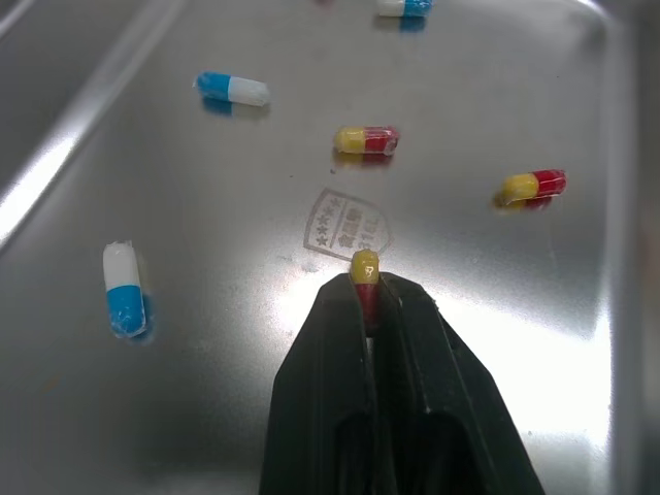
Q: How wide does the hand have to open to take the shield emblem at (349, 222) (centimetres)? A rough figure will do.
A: 2 centimetres
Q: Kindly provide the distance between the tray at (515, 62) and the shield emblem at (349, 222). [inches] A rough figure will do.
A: 4 inches
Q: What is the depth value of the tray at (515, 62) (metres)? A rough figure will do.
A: 0.15 metres
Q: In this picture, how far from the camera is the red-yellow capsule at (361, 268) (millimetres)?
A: 104 millimetres
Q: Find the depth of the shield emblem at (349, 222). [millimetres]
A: 116 millimetres
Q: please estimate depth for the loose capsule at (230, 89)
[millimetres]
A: 127 millimetres
